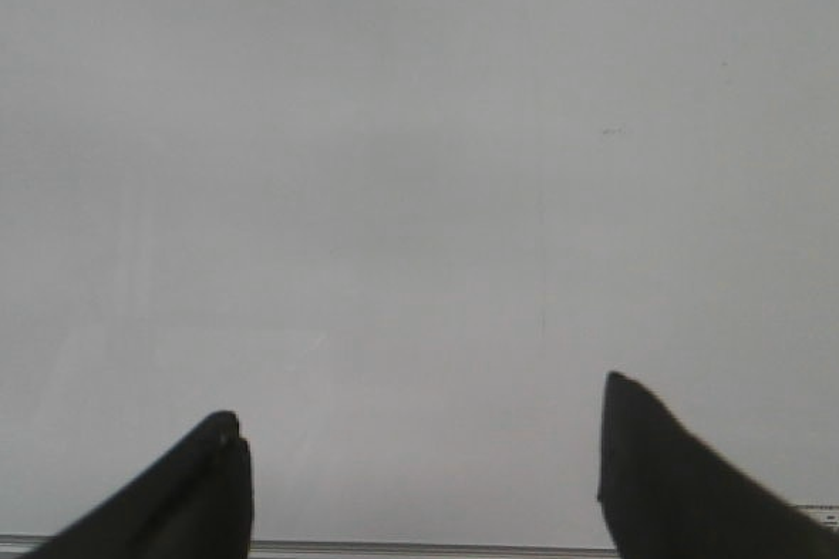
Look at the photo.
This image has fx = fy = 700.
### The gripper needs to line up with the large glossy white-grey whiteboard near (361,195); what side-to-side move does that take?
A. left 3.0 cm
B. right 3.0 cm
A.

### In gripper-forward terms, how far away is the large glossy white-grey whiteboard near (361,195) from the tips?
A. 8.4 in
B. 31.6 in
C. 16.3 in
A.

